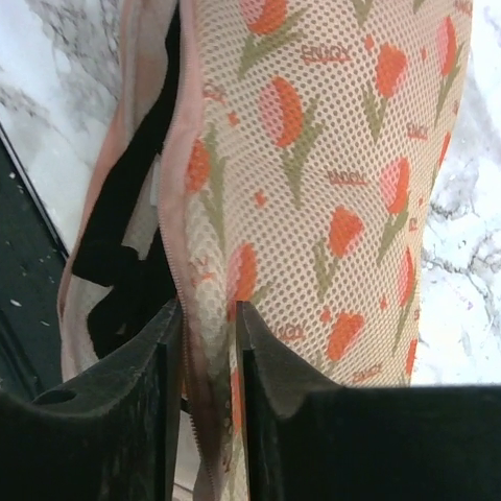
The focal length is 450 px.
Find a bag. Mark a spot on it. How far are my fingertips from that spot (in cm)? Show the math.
Where the fingertips would meet: pixel (209, 309), depth ≈ 14.9 cm
Bag: pixel (299, 99), depth ≈ 17.4 cm
Forward = object depth − fingertip depth = 17.4 − 14.9 = 2.5 cm
Right of the fingertips ≈ 3.3 cm
Down from the fingertips ≈ -7.8 cm
Straight-line distance = √(forward² + right² + down²) = √(2.5² + 3.3² + (-7.8)²) = 8.8 cm
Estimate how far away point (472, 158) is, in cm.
27.2
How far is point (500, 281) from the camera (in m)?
0.275
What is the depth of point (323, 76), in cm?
17.8
